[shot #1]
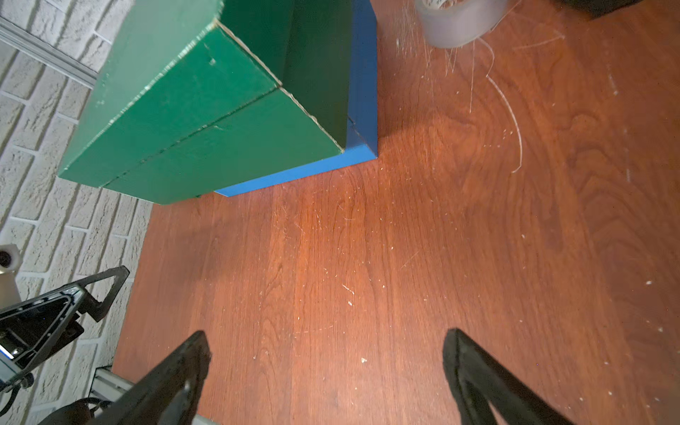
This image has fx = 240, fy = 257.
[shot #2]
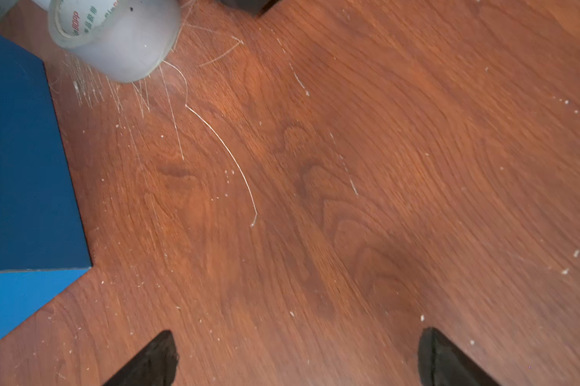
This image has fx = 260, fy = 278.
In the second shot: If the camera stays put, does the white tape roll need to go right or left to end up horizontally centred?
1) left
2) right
2
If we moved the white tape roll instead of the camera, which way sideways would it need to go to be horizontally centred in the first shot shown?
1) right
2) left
2
